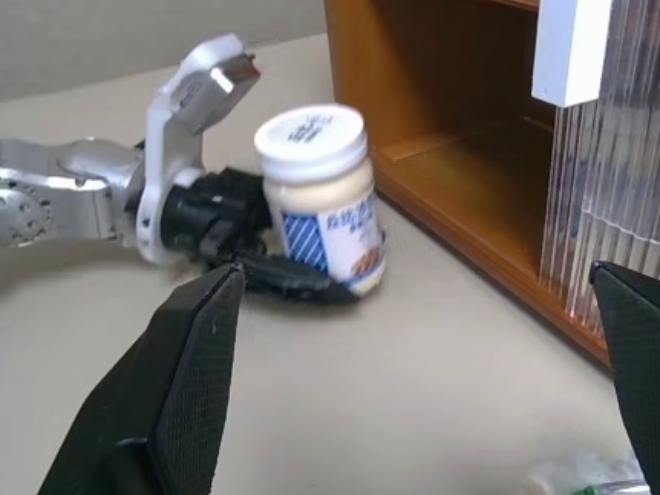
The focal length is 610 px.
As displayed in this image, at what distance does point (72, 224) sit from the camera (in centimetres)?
35.5

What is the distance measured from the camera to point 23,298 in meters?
0.386

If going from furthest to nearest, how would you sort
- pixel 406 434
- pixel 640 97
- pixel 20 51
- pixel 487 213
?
pixel 20 51, pixel 487 213, pixel 406 434, pixel 640 97

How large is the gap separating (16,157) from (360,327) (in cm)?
21.4

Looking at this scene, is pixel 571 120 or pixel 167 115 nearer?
pixel 571 120

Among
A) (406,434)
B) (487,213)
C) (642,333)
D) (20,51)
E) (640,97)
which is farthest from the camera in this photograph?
(20,51)

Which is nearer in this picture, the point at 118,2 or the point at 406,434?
the point at 406,434

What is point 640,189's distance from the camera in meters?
0.227

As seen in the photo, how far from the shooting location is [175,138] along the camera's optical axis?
0.327m

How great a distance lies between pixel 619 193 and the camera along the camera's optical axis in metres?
0.237

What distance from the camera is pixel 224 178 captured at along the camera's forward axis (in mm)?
341

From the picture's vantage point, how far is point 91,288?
0.391 meters

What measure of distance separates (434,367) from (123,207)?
7.64 inches

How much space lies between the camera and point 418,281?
0.367 metres

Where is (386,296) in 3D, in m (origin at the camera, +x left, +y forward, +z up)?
(-0.034, 0.361, -0.029)

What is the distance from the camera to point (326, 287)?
0.319 metres

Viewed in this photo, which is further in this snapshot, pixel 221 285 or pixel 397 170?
pixel 397 170

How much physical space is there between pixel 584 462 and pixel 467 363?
148 millimetres

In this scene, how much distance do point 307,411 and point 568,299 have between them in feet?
0.457

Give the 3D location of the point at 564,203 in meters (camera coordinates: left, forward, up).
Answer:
(-0.107, 0.269, 0.020)

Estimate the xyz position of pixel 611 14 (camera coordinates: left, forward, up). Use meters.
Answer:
(-0.102, 0.212, 0.084)

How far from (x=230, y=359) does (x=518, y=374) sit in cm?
23.4
